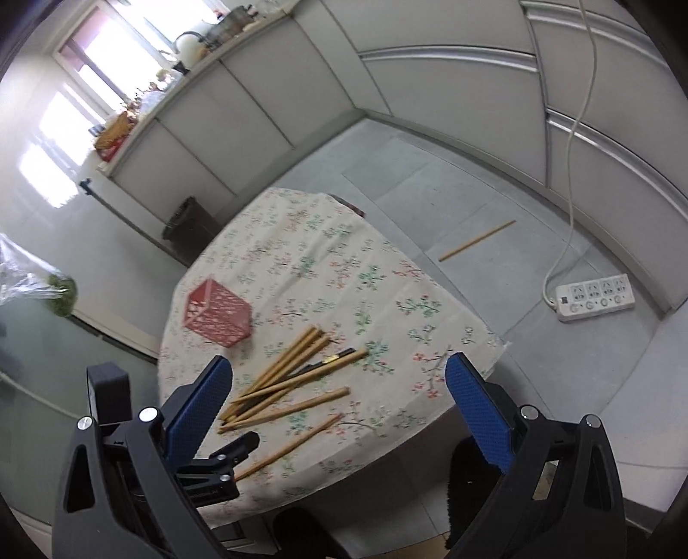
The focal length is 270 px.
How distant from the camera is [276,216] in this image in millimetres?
589

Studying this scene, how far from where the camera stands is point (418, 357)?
28.6cm

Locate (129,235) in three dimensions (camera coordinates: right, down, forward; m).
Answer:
(-0.985, -0.225, 0.937)

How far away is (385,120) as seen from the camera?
1.111 metres

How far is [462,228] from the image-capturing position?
2.164 ft

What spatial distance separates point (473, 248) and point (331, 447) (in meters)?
0.565

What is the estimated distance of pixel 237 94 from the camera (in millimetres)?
988

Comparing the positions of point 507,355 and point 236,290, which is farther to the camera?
point 236,290

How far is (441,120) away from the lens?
2.323ft

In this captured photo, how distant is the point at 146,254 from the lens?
100.4 cm

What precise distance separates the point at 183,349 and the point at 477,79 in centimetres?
95.8

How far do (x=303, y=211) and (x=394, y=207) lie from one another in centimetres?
38.7

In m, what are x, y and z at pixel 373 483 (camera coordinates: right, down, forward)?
(0.071, 0.429, 0.449)

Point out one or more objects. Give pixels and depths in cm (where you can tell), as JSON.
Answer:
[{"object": "cloth", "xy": [323, 241], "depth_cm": 46.4}, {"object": "white power strip", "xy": [596, 297]}, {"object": "holder", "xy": [217, 316], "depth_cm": 40.1}, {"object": "dark bin", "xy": [189, 228], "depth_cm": 111.7}]

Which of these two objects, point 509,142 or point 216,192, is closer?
point 509,142

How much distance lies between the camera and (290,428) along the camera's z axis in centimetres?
31.8

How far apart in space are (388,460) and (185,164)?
59.27 inches

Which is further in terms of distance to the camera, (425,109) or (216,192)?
(216,192)
